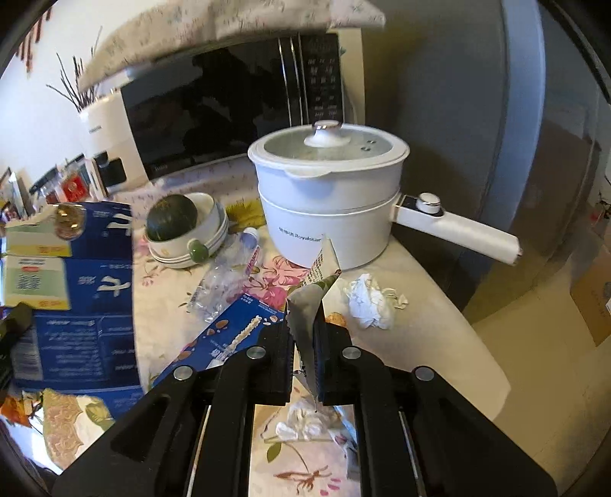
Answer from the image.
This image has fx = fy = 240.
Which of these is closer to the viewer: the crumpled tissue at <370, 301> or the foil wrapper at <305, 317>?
the foil wrapper
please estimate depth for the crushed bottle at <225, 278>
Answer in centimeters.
around 32.9 centimeters
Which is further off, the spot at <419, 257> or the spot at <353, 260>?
the spot at <419, 257>
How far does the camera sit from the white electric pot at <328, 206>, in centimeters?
around 27.2 centimeters
